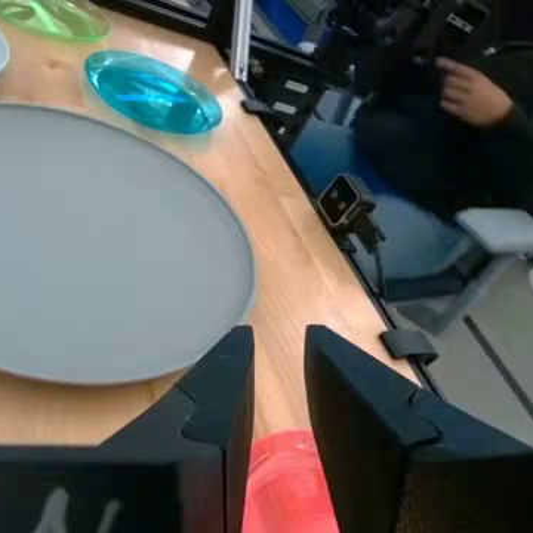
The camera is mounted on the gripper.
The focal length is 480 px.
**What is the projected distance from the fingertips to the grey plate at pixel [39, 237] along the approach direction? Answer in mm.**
That'd be 206 millimeters.

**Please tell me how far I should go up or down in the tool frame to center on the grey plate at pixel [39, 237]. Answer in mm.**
It's 31 millimeters down.

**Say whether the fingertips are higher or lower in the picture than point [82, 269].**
The fingertips are lower in the picture.

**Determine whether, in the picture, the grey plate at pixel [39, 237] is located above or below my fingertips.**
In the picture, the grey plate at pixel [39, 237] is above the fingertips.

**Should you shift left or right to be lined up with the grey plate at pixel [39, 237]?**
Left, judging by the image.

